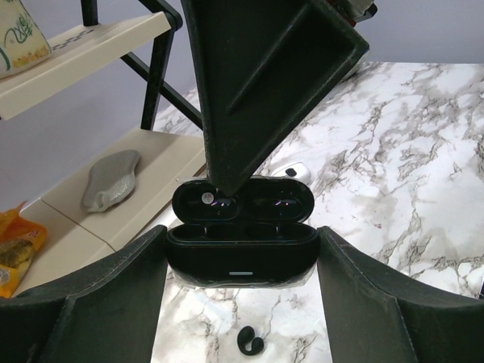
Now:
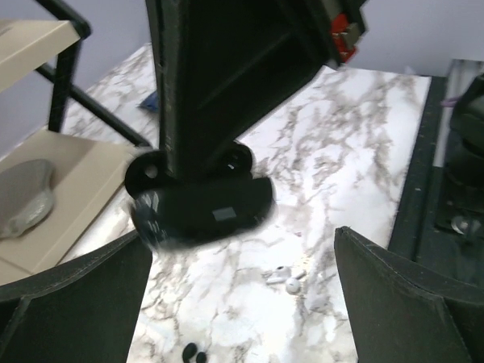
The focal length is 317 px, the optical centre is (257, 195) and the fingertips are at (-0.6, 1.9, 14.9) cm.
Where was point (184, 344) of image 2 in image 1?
[240, 327]
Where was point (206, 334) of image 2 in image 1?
[266, 320]
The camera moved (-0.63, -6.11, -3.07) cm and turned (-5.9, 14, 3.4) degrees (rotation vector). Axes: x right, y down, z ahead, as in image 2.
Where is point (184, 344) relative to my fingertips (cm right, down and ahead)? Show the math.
Match in image 1: (240, 327)
Lens distortion: small
Corrected for the turn = (240, 327) rotated by (5.9, -14, -3.4) degrees = (169, 298)
Parallax in y = 298 - 344 = -46 px
Pixels from centre = 298 - 195 = 103 px
Depth = (focal length * move down - pixels from centre * move ahead) / parallax = (317 * (-6.11) - 103 * (-3.07)) / (-46) = (-1936.87 - (-316.21)) / (-46) = -1620.66 / (-46) = 35.2 cm
Right of the camera: about -8.2 cm
Down from the camera: about 16.7 cm
From the fingertips = (right, down, depth) - fingertips = (-8.2, 16.7, 35.2) - (-0.6, 1.9, 14.9) = (-7.6, 14.8, 20.3) cm
Would the fingertips close on that exact spot? no
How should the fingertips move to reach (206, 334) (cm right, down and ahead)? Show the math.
Match in image 1: (266, 320)
Lens distortion: small
Corrected for the turn = (266, 320) rotated by (5.9, -14, -3.4) degrees = (195, 287)
Parallax in y = 287 - 334 = -47 px
Pixels from centre = 287 - 195 = 92 px
Depth = (focal length * move down - pixels from centre * move ahead) / parallax = (317 * (-6.11) - 92 * (-3.07)) / (-47) = (-1936.87 - (-282.44)) / (-47) = -1654.43 / (-47) = 35.2 cm
Right of the camera = (x - centre x) * depth / focal length = (206 - 257) * 35.2 / 317 = -5.7 cm
Down from the camera = (y - centre y) * depth / focal length = (334 - 195) * 35.2 / 317 = 15.4 cm
From the fingertips = (right, down, depth) - fingertips = (-5.7, 15.4, 35.2) - (-0.6, 1.9, 14.9) = (-5.1, 13.5, 20.3) cm
Would the fingertips close on that exact spot? no
